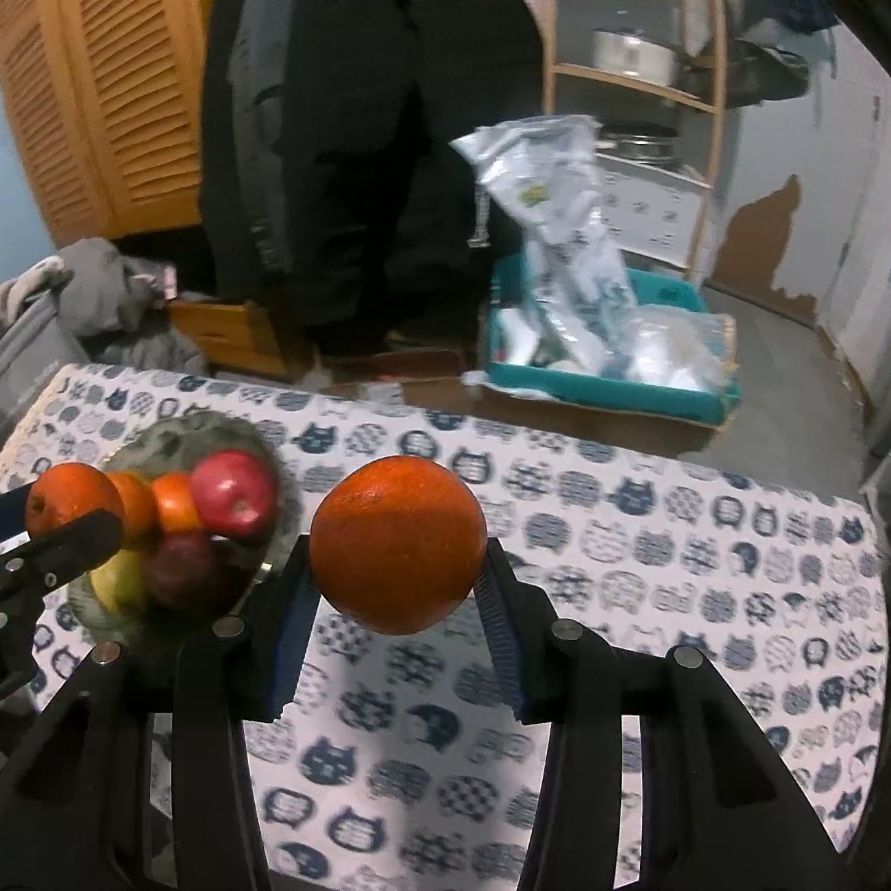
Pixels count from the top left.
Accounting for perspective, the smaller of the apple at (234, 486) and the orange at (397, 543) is the orange.
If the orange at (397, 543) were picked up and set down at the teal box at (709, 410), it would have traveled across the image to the right.
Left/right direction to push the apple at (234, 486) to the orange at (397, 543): right.
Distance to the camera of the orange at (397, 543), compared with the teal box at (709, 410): closer.
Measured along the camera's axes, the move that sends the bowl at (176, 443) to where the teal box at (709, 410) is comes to 642 mm to the right, 43 mm up and 9 mm forward.
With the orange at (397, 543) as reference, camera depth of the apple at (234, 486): farther.
